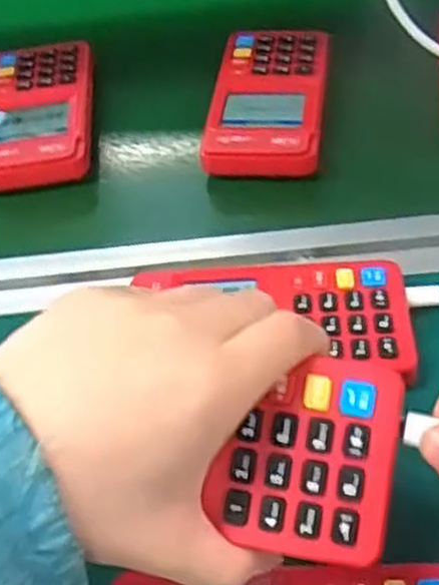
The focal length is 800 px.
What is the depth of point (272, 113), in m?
0.495
